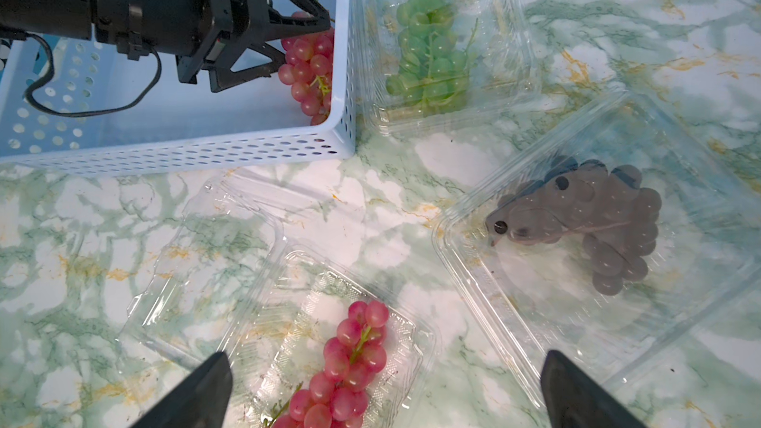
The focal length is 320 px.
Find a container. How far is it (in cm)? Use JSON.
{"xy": [703, 234], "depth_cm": 24.0}
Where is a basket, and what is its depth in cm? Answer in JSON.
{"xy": [190, 127], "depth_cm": 34.8}
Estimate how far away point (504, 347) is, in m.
0.245
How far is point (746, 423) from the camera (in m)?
0.210
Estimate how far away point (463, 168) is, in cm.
28.5
